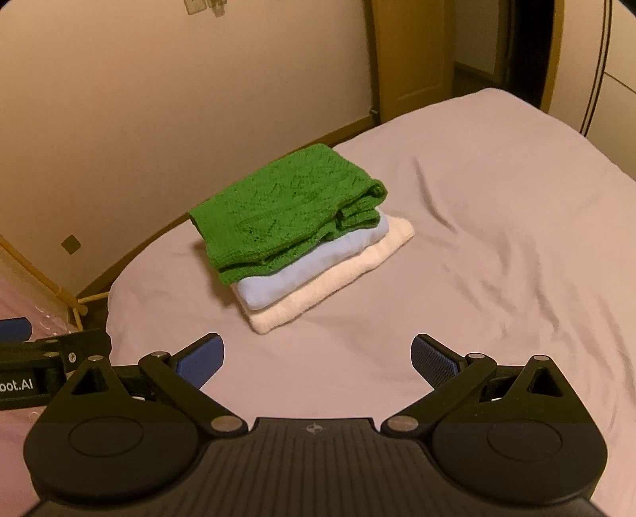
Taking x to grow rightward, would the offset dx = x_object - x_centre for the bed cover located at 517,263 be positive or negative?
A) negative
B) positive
B
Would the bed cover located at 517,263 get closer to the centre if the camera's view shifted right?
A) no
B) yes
B
